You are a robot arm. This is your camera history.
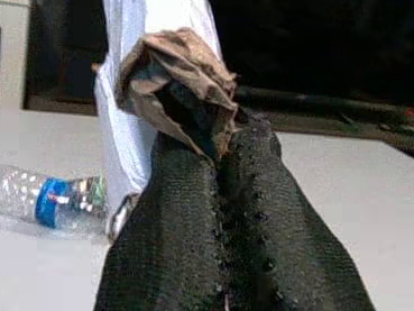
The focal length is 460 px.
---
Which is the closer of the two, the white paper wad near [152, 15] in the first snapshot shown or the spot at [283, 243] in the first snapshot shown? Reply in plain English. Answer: The spot at [283, 243] in the first snapshot shown.
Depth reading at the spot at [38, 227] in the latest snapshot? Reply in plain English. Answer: 43.5 cm from the camera.
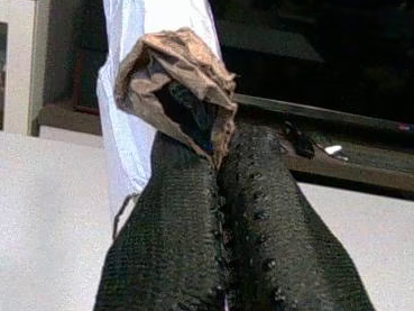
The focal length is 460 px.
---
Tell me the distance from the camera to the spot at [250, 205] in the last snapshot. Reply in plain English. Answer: I'd say 7.1 cm.
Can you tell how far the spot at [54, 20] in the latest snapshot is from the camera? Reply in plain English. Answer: Its depth is about 100.6 cm.
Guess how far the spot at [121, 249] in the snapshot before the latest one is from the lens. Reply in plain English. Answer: The depth is 6.4 cm.
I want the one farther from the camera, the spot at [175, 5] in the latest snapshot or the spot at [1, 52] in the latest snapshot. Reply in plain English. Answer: I think the spot at [1, 52] in the latest snapshot.
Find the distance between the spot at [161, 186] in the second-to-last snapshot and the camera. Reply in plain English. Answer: 7.1 cm.
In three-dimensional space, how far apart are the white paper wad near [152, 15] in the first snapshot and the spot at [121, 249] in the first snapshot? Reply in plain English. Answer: It's about 5.7 cm.
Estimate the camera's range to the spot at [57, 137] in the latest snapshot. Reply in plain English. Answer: Around 99.1 cm.
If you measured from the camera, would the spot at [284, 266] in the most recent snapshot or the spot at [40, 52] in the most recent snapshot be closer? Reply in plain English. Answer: The spot at [284, 266] in the most recent snapshot is closer to the camera.
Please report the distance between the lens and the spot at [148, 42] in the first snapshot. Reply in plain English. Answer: I'd estimate 8.6 cm.
